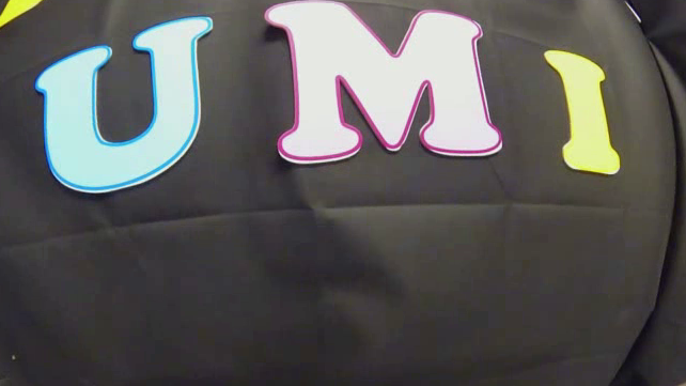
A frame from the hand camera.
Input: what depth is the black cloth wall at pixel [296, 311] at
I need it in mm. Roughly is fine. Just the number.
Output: 505
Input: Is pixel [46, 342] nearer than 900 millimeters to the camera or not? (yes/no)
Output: Yes
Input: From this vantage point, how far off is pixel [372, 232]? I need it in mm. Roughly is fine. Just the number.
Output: 515
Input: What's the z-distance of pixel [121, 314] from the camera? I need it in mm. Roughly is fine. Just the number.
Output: 468
